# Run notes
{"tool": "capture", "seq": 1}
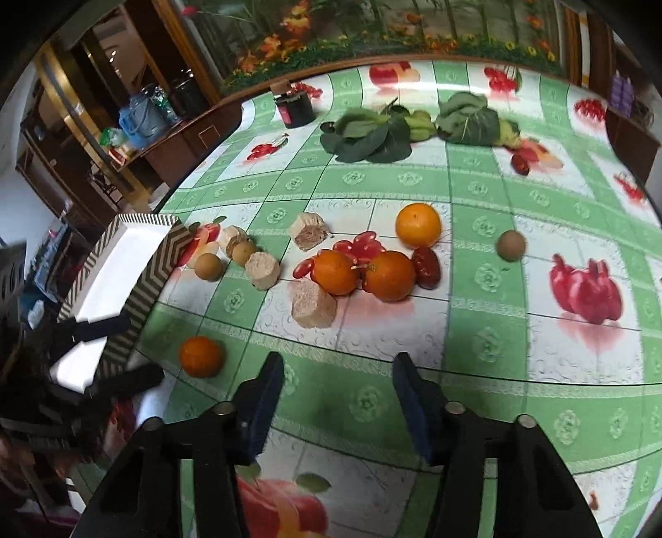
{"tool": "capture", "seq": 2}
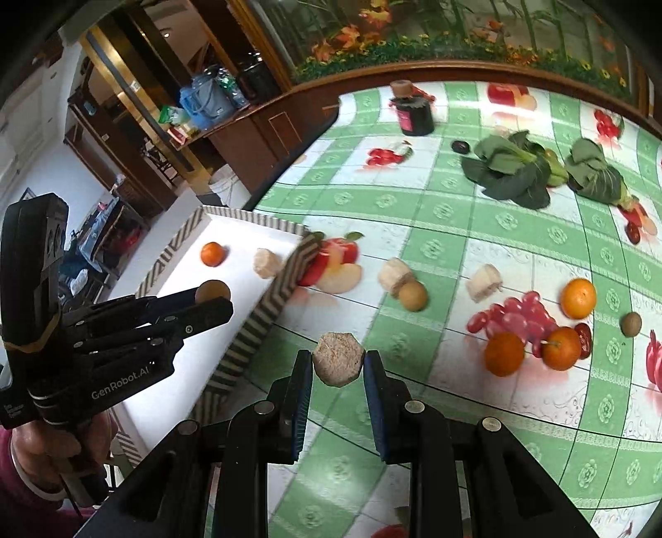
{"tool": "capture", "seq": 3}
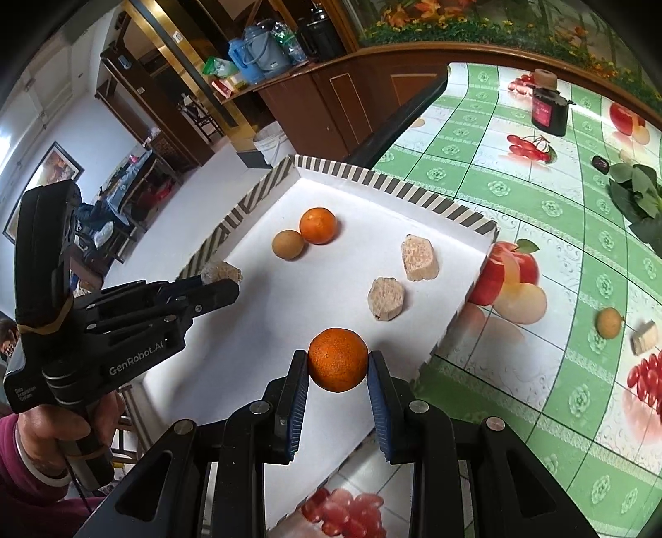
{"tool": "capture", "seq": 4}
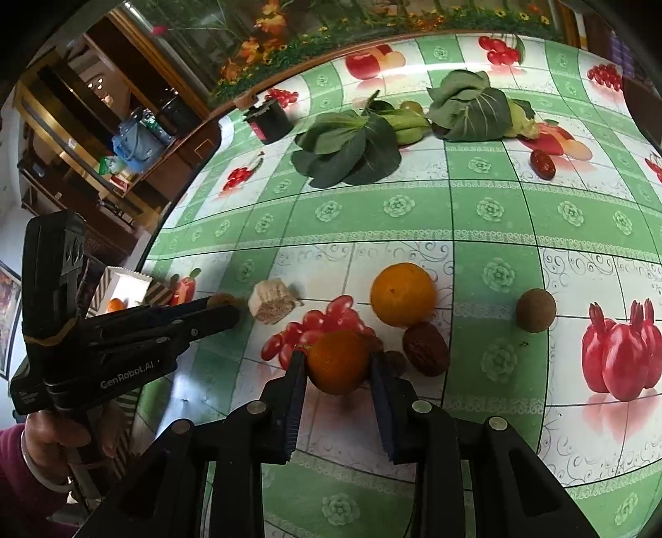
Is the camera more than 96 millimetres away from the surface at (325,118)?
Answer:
Yep
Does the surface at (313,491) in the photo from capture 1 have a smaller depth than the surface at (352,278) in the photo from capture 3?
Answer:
Yep
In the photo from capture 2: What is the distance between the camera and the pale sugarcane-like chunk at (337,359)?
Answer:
Approximately 119 millimetres
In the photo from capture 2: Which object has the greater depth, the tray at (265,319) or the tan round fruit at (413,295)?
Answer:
The tray
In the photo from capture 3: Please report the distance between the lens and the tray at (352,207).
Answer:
Approximately 235 millimetres
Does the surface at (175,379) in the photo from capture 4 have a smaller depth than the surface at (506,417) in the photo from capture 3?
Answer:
Nope
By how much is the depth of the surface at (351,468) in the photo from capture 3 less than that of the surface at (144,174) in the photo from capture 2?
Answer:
2299 millimetres
